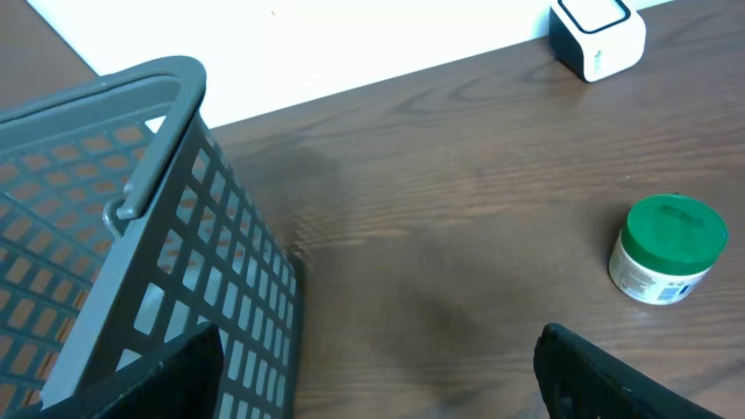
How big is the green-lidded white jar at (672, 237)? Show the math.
True size ~ 9.8 cm
Edge pixels: (641, 300), (692, 198)
Size in pixels = sqrt((692 - 641)**2 + (300 - 198)**2) = 114 px
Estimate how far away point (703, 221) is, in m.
0.295
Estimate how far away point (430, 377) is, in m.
0.366
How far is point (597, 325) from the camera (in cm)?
35.0
